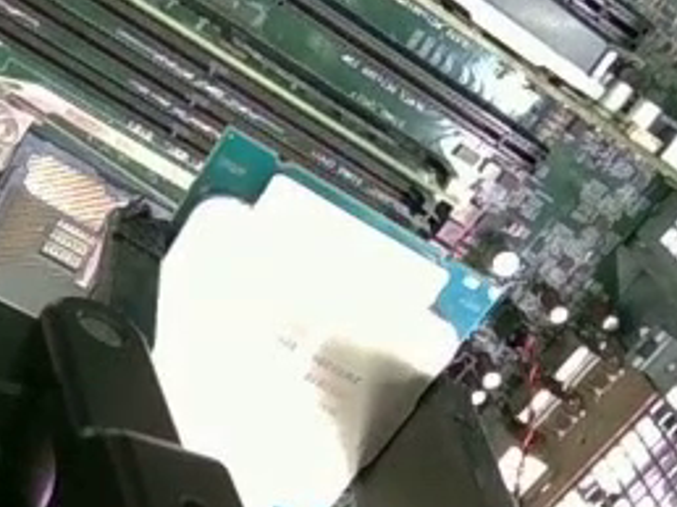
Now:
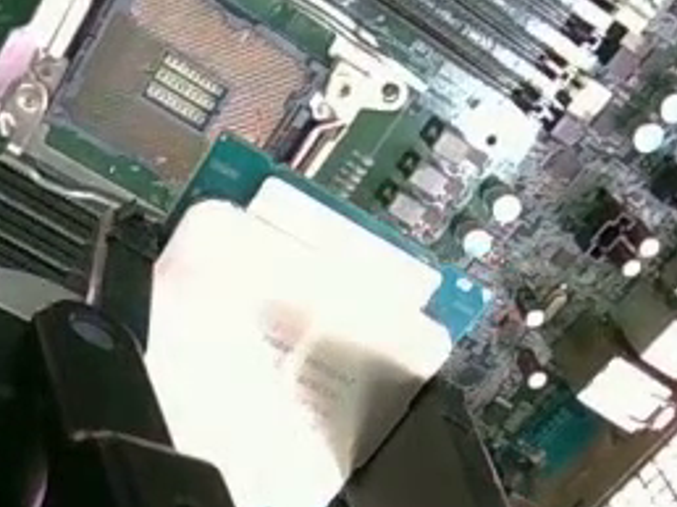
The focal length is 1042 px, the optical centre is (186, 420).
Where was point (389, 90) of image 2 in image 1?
hidden
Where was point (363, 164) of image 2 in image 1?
hidden
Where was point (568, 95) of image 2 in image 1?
hidden
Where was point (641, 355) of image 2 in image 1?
hidden
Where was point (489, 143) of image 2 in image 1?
hidden
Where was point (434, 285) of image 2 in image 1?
moved
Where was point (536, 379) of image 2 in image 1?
hidden
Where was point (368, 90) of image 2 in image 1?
hidden
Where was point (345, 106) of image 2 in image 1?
hidden
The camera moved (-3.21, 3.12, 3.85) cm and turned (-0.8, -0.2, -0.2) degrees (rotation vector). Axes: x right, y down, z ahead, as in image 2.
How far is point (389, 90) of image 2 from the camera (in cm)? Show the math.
Match in image 1: hidden, so can't triangulate
Depth ~ 27.5 cm
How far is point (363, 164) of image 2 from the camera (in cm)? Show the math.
Match in image 1: hidden, so can't triangulate
Depth ~ 28.8 cm
